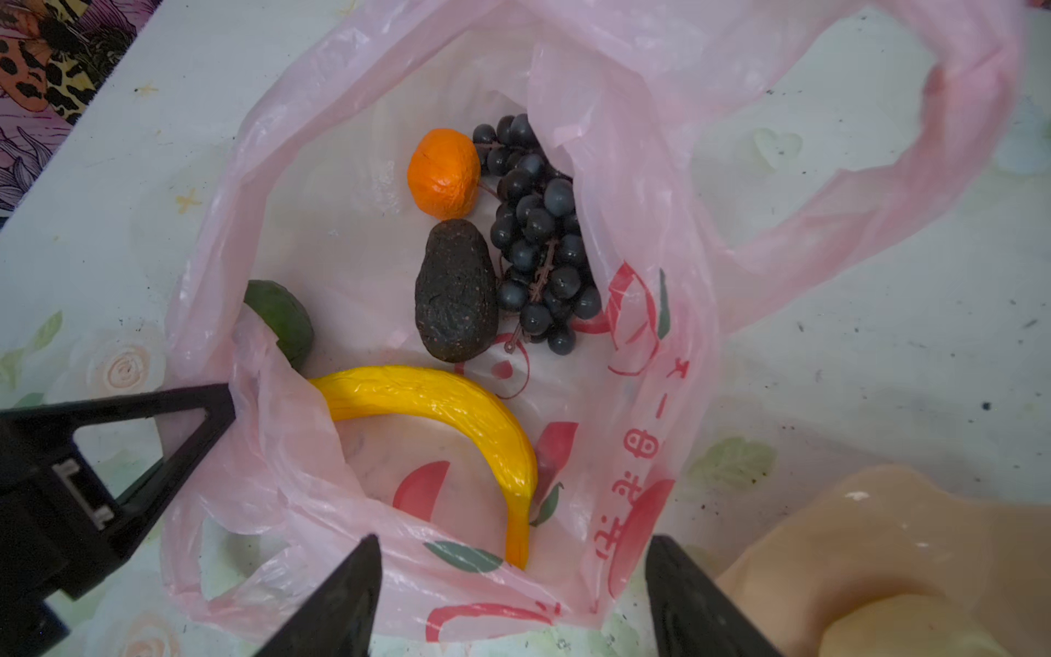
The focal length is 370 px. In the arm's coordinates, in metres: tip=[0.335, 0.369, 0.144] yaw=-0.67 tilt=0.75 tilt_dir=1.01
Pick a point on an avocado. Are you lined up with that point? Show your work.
Avocado: pixel (457, 313)
Spot straight below the gripper: (532, 505)
Error right in the image ≈ -0.039 m
Error up in the image ≈ 0.097 m
Image right, in the arm's axes = (cos(yaw), sin(yaw)) = (cos(-0.67), sin(-0.67)) = (0.784, -0.621)
Image up, in the arm's axes = (-sin(yaw), cos(yaw)) = (0.621, 0.784)
Move = error right × image right + error up × image up = -0.039 × (0.784, -0.621) + 0.097 × (0.621, 0.784) = (0.030, 0.100) m
Target = tip + move = (0.335, 0.369) + (0.030, 0.100) = (0.365, 0.469) m
Length of the move = √(0.030² + 0.100²) = 0.104 m
Lined up (within 0.02 m)? 0.104 ≥ 0.02, so no
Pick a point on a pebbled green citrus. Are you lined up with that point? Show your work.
Pebbled green citrus: pixel (267, 297)
Spot straight below the gripper: (532, 505)
Error right in the image ≈ -0.158 m
Error up in the image ≈ 0.114 m
Image right, in the arm's axes = (cos(yaw), sin(yaw)) = (cos(-0.67), sin(-0.67)) = (0.784, -0.621)
Image up, in the arm's axes = (-sin(yaw), cos(yaw)) = (0.621, 0.784)
Move = error right × image right + error up × image up = -0.158 × (0.784, -0.621) + 0.114 × (0.621, 0.784) = (-0.053, 0.187) m
Target = tip + move = (0.335, 0.369) + (-0.053, 0.187) = (0.282, 0.556) m
Length of the move = √((-0.053)² + 0.187²) = 0.194 m
Lined up (within 0.02 m)? 0.194 ≥ 0.02, so no
